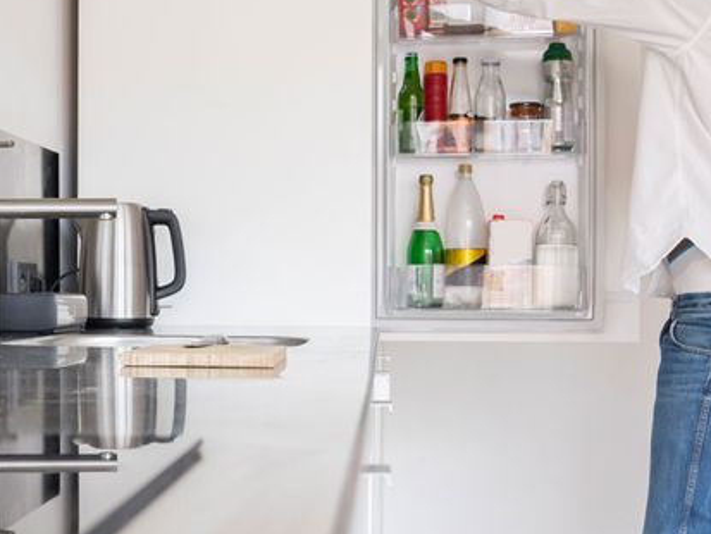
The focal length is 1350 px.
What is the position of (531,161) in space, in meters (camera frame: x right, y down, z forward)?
(0.42, -0.26, 3.39)

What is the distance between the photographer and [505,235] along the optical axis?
3.31m

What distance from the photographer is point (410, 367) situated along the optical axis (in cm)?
382

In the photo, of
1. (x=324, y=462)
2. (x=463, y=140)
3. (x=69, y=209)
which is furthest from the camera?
(x=463, y=140)

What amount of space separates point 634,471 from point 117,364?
8.95ft

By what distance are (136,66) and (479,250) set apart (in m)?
0.99

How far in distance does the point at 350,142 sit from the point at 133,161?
1.51 ft

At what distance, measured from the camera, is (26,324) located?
76.2 inches

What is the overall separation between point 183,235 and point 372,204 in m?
0.39

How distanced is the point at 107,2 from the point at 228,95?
0.34 m

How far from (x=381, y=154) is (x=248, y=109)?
619 mm

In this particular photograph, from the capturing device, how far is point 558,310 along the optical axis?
326 cm

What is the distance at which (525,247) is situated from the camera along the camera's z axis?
3320mm

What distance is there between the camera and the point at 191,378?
111 centimetres

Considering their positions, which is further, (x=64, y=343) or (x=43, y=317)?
(x=43, y=317)

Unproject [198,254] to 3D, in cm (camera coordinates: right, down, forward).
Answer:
(-32, -3, 277)

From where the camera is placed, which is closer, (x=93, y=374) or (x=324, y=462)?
(x=324, y=462)

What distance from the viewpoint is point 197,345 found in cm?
141

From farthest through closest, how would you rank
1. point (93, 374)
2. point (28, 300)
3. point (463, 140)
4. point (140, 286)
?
point (463, 140) → point (140, 286) → point (28, 300) → point (93, 374)

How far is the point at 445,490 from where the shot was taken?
3.77 meters

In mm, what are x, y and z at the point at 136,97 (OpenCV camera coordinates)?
(-460, -358, 2809)

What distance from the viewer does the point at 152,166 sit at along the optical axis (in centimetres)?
281

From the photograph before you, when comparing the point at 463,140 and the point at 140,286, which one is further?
the point at 463,140
